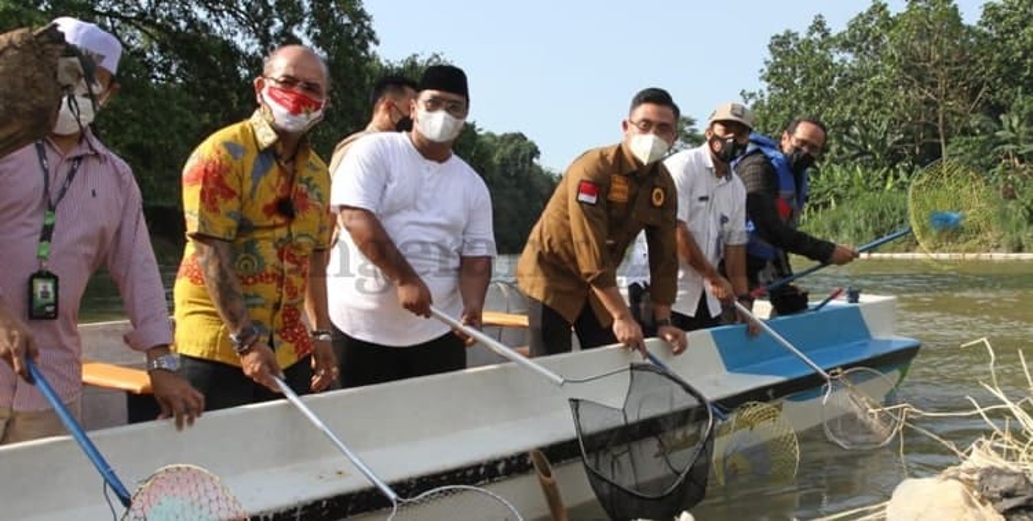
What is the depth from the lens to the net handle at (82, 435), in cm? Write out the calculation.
Opposite edges: (25, 361), (130, 505)
Actual size across the view ≈ 43.2 cm
Apparent size = sqrt((130 - 25)^2 + (505 - 361)^2) = 178 px
Focal length ≈ 990 px
Depth = focal length * actual size / apparent size = 990 * 43.2 / 178 = 240.3 cm
